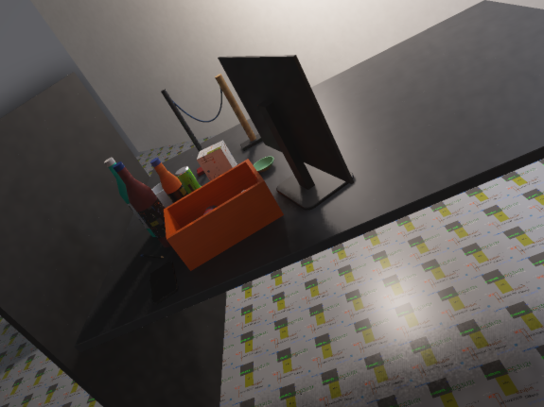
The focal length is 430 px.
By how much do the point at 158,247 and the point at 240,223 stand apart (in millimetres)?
372

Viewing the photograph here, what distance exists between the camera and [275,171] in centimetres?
142.5

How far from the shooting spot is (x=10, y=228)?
3.859ft

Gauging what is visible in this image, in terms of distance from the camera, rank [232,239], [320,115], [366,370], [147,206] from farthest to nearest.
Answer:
1. [366,370]
2. [147,206]
3. [232,239]
4. [320,115]

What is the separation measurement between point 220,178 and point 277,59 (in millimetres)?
482

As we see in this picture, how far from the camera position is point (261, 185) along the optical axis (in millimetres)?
1124

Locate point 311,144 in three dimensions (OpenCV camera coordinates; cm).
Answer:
(9.7, -14.3, 103.8)

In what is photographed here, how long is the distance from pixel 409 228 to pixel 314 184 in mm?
1173

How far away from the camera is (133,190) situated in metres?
1.25

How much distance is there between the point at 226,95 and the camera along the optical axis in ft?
5.33

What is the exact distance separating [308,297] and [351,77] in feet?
3.51

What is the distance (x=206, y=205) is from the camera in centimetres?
130.8

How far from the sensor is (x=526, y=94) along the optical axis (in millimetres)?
1099

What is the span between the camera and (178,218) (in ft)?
4.26

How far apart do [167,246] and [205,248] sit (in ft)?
0.80

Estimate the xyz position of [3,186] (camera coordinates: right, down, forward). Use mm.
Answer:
(-779, -49, 1214)

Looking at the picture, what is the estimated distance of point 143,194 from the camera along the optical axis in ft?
4.12

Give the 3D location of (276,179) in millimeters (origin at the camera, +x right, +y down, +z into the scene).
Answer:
(15, -76, 1371)

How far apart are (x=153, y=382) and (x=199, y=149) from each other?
34.58 inches

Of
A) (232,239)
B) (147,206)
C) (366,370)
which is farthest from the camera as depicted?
(366,370)

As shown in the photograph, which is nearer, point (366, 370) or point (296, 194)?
point (296, 194)

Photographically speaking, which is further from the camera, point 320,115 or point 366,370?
point 366,370
